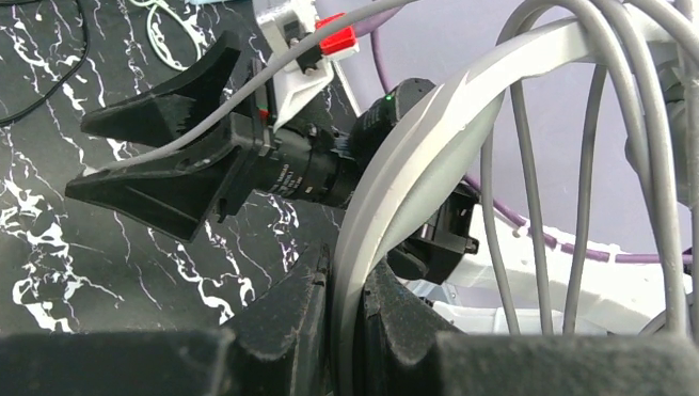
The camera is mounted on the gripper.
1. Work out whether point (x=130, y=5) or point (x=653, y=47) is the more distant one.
point (x=130, y=5)
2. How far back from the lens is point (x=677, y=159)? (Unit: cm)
11.2
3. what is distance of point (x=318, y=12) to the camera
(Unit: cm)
80.5
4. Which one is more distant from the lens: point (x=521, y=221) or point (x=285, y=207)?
point (x=285, y=207)
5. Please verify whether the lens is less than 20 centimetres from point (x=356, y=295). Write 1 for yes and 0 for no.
1
